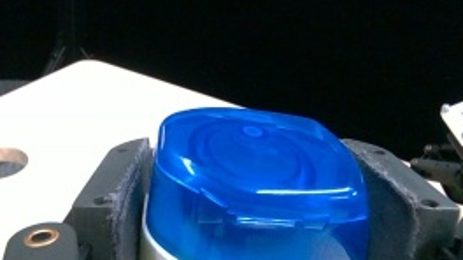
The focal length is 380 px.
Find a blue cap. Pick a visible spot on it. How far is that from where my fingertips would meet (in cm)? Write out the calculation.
Where the fingertips would meet: at (244, 167), depth ≈ 11.4 cm
Blue cap: at (256, 202), depth ≈ 7.3 cm
Forward = object depth - fingertip depth = 7.3 - 11.4 = -4.1 cm
Right of the fingertips ≈ -0.1 cm
Down from the fingertips ≈ 0.4 cm
Straight-line distance = sqrt(forward^2 + right^2 + down^2) = sqrt((-4.1)^2 + (-0.1)^2 + 0.4^2) = 4.1 cm
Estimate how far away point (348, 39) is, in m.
1.03
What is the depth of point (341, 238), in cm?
7.7
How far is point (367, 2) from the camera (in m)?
0.98
